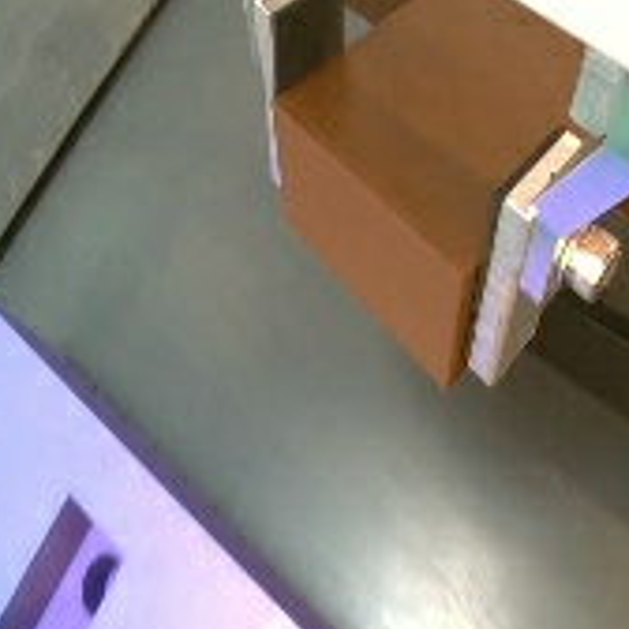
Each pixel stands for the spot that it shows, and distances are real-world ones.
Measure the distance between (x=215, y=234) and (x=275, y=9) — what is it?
178mm

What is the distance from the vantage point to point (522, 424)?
23.6 cm

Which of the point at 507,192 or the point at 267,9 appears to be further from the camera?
the point at 267,9

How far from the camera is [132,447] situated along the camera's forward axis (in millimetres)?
242

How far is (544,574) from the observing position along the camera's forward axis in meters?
0.215

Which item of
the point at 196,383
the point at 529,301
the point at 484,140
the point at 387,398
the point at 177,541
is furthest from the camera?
the point at 196,383

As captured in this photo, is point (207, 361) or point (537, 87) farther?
point (207, 361)

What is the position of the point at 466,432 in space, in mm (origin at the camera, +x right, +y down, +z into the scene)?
(64, 37, 243)

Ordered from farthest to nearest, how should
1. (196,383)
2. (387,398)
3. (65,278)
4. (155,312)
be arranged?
1. (65,278)
2. (155,312)
3. (196,383)
4. (387,398)

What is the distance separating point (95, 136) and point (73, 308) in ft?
0.289

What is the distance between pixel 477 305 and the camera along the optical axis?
130mm

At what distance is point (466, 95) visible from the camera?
0.503 ft

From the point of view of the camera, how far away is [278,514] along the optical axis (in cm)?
25.7

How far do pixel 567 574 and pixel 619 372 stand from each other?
6.1cm

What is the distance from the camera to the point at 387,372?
0.860 ft

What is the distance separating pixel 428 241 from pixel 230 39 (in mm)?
270

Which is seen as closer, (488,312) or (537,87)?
(488,312)

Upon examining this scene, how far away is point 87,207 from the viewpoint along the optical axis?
1.162 ft

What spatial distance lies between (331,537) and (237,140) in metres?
0.175

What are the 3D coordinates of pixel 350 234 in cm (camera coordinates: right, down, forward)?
(0.9, -1.5, 15.2)

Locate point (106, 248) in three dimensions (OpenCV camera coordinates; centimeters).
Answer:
(-11.6, -2.7, 33.9)

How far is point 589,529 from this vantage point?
21.5cm

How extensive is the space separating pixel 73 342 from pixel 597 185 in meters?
0.288
